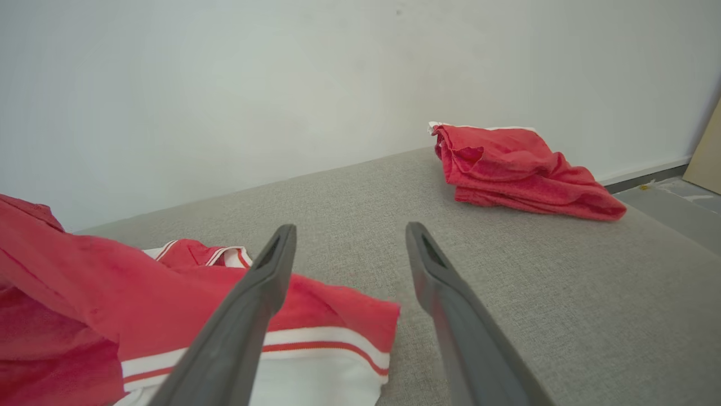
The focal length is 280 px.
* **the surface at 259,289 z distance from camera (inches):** 3.2
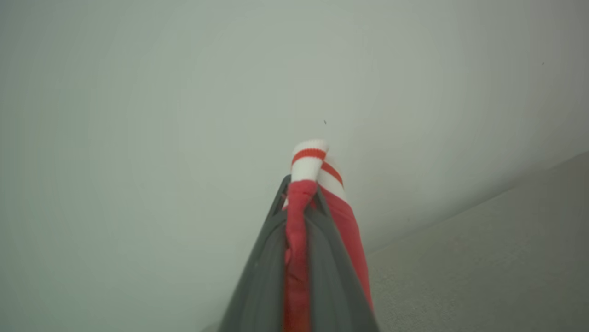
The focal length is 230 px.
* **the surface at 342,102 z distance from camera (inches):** 18.0
